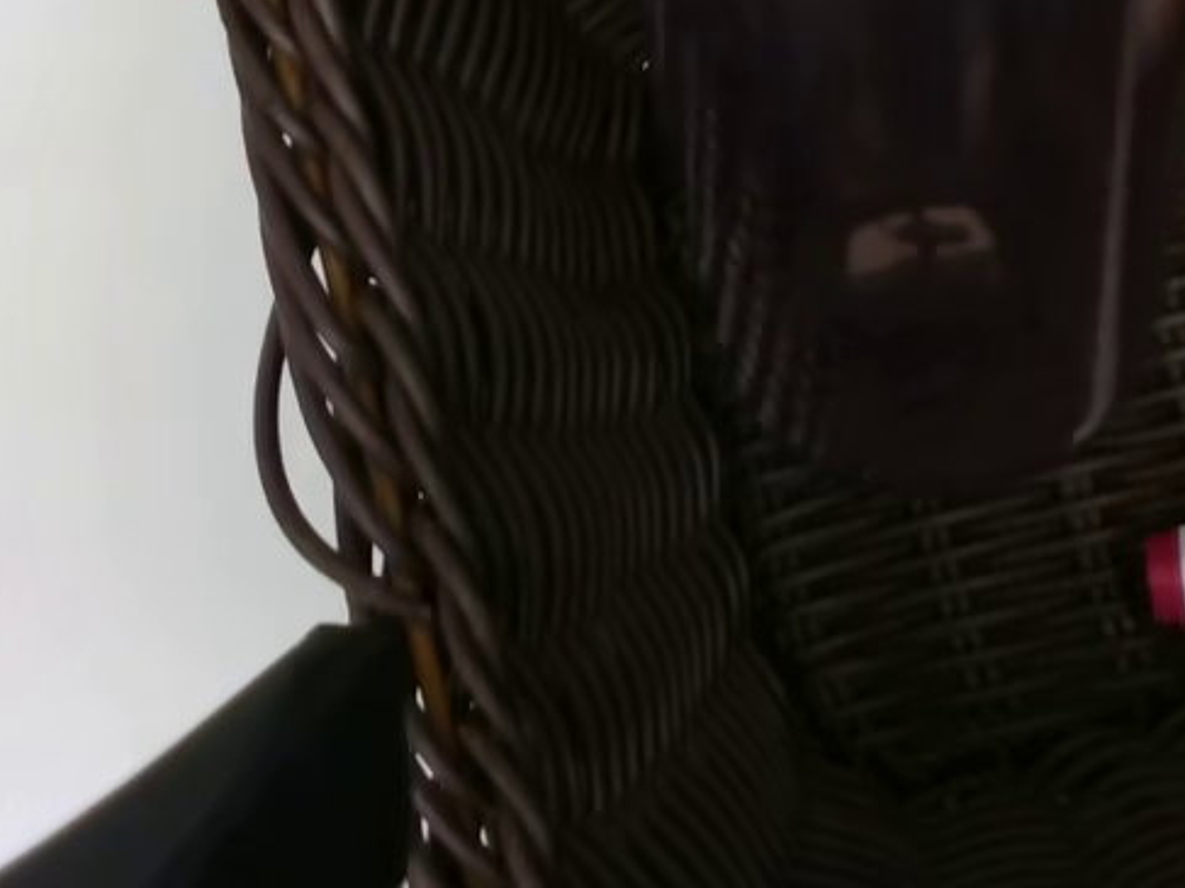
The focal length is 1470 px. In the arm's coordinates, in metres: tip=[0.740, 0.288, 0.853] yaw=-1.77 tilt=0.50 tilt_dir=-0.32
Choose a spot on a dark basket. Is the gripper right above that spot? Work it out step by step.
Dark basket: at (884, 694)
Going straight down, the gripper lands at: (749, 564)
Gap right in the picture ≈ 0.022 m
Gap up in the picture ≈ -0.021 m
Picture right, in the arm's axes = (cos(yaw), sin(yaw)) = (cos(-1.77), sin(-1.77)) = (-0.198, -0.980)
Picture up, in the arm's axes = (-sin(yaw), cos(yaw)) = (0.980, -0.198)
Move = gap right × picture right + gap up × picture up = 0.022 × (-0.198, -0.980) + (-0.021) × (0.980, -0.198) = (-0.025, -0.017) m
New position = tip + move = (0.740, 0.288) + (-0.025, -0.017) = (0.715, 0.271) m
Distance to move = √((-0.025)² + (-0.017)²) = 0.030 m
Lined up (within 0.02 m)? 0.030 ≥ 0.02, so no
